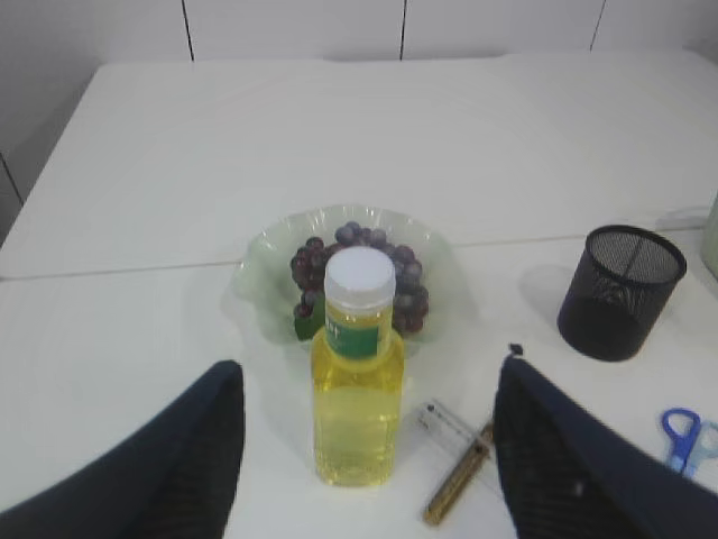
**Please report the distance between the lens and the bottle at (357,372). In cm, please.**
33.5 cm

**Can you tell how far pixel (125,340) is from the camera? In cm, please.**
52.2 cm

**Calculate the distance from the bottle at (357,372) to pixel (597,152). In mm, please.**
632 mm

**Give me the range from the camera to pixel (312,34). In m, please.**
1.040 m

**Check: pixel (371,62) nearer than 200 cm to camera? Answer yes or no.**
yes

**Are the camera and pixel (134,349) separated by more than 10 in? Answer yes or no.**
yes

